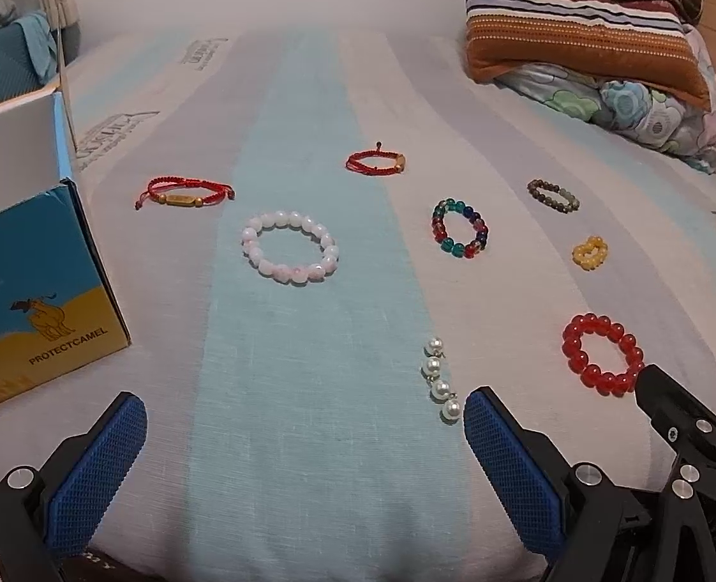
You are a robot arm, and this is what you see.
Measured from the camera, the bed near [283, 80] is 697 millimetres away.
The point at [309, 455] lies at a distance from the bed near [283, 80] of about 728 millimetres.
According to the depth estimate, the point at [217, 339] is 225 millimetres from the camera.
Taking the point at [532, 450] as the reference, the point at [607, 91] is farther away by 643 millimetres.
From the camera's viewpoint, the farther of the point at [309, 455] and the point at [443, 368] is the point at [443, 368].
